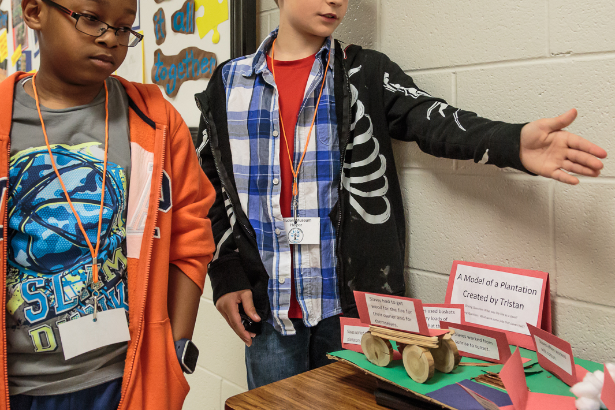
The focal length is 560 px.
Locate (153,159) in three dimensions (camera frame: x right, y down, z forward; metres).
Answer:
(-0.29, -0.08, 1.08)

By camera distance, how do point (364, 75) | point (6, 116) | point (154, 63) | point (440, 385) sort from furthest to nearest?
point (154, 63) → point (364, 75) → point (6, 116) → point (440, 385)

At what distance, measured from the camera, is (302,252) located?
48.6 inches

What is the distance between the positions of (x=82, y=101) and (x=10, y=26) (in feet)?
7.01

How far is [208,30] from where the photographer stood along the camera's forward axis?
1763 millimetres

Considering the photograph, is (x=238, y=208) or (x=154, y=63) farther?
(x=154, y=63)

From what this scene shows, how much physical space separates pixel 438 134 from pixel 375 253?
0.29 meters

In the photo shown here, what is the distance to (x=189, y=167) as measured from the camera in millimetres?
1141

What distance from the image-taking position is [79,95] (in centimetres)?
108

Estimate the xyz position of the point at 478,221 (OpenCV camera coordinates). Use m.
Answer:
(0.36, 0.03, 1.16)

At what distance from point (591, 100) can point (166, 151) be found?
79 centimetres

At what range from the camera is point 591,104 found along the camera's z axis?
988 millimetres

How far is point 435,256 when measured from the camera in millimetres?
1243

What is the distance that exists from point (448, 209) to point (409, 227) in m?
0.12

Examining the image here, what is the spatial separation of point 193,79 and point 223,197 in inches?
25.1

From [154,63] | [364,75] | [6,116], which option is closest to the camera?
[6,116]

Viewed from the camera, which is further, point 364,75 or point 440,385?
point 364,75

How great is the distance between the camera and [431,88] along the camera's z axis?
4.07 ft

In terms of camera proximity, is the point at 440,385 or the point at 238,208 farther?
the point at 238,208

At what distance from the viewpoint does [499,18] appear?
1.11m

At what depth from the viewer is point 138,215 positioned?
3.42 ft

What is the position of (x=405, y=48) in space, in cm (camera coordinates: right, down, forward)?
(23, -36, 129)

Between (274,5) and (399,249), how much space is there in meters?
0.84
